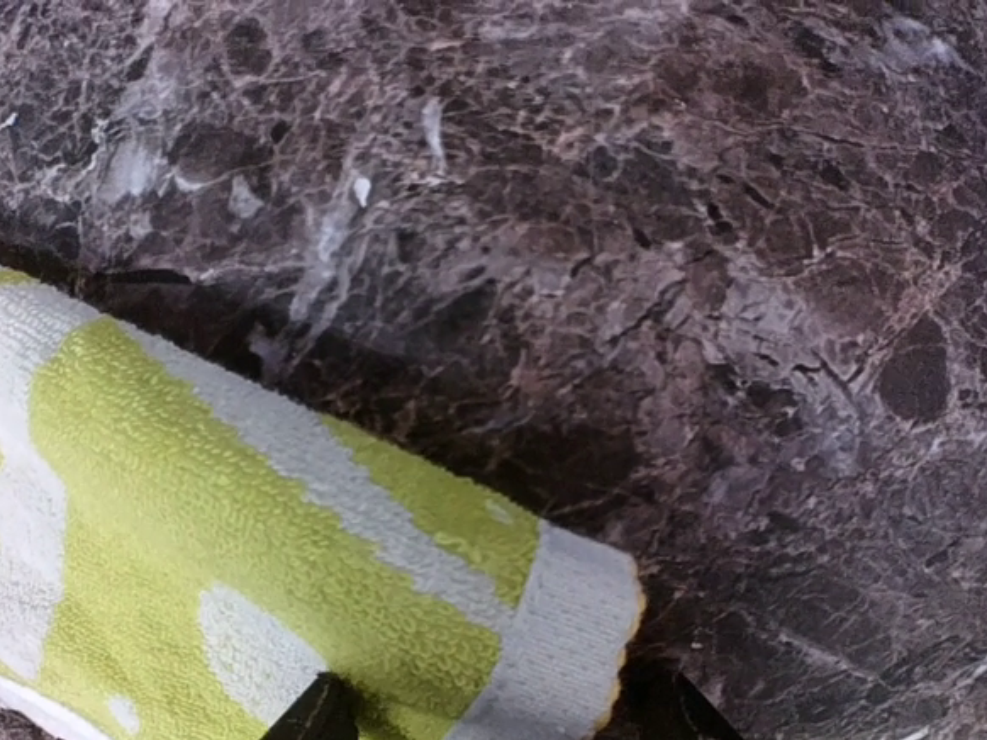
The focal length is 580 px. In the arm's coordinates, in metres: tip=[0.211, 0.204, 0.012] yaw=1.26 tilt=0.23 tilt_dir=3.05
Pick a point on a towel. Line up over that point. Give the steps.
Towel: pixel (194, 543)
Going straight down, the gripper lands at: (498, 703)
Error right in the picture ≈ -0.044 m
Error up in the picture ≈ 0.035 m
Picture right, in the arm's axes = (cos(yaw), sin(yaw)) = (cos(1.26), sin(1.26)) = (0.306, 0.952)
Picture up, in the arm's axes = (-sin(yaw), cos(yaw)) = (-0.952, 0.306)
Move = error right · picture right + error up · picture up = -0.044 · (0.306, 0.952) + 0.035 · (-0.952, 0.306) = (-0.047, -0.031) m
Goal = tip + move = (0.211, 0.204) + (-0.047, -0.031) = (0.164, 0.173) m
Length of the move = √((-0.047)² + (-0.031)²) = 0.056 m
Lined up already (within 0.02 m)? 0.056 ≥ 0.02, so no
